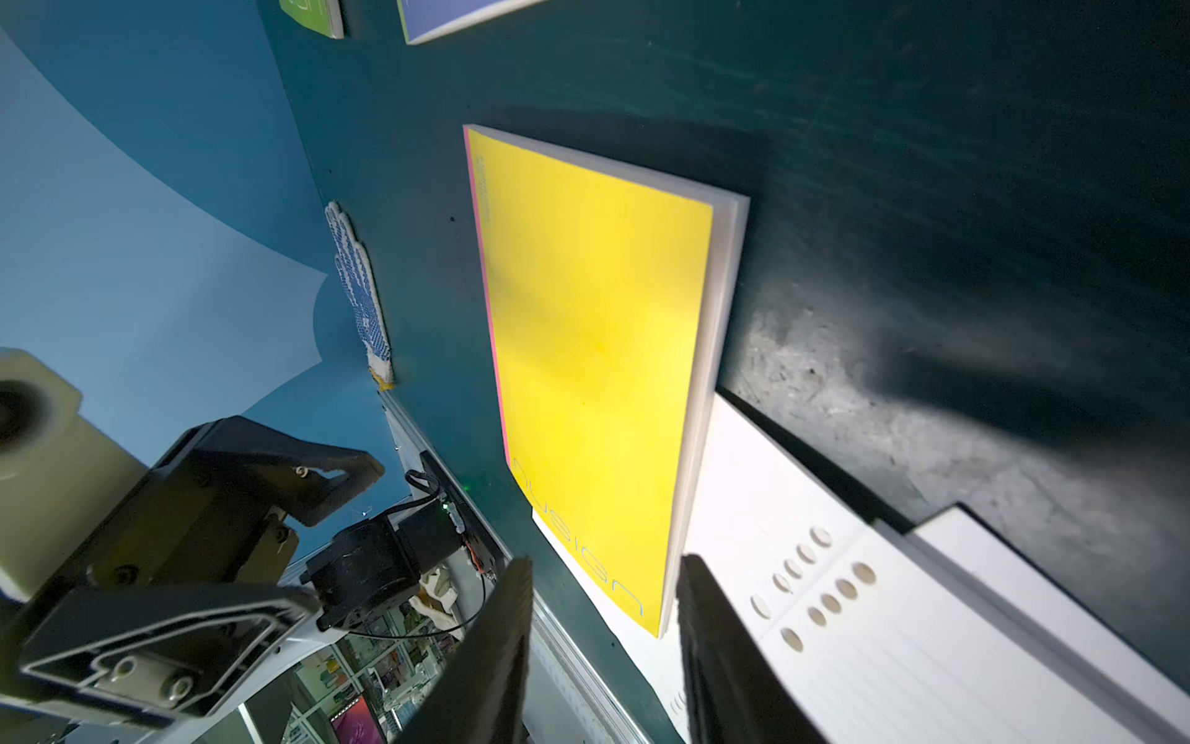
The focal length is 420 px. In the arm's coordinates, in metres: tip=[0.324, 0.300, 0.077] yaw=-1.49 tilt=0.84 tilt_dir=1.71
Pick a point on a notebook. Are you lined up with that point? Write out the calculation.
Notebook: pixel (593, 361)
Spot straight below the gripper: (750, 455)
Error right in the image ≈ -0.064 m
Error up in the image ≈ 0.009 m
Image right, in the arm's axes = (cos(yaw), sin(yaw)) = (cos(-1.49), sin(-1.49)) = (0.081, -0.997)
Image up, in the arm's axes = (-sin(yaw), cos(yaw)) = (0.997, 0.081)
Move = error right * image right + error up * image up = -0.064 * (0.081, -0.997) + 0.009 * (0.997, 0.081) = (0.004, 0.065) m
Target = tip + move = (0.324, 0.300) + (0.004, 0.065) = (0.328, 0.365) m
Distance to move = sqrt(0.004^2 + 0.065^2) = 0.065 m
Lined up (within 0.02 m)? 0.065 >= 0.02, so no
